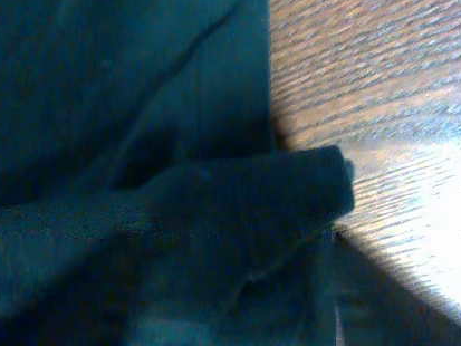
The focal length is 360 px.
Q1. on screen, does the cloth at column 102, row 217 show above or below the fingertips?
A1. Above.

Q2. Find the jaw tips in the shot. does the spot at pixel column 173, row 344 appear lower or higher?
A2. Lower.

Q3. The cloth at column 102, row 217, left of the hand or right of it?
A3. Left.

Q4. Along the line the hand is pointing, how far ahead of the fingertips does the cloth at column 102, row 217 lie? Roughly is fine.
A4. About 4 cm.

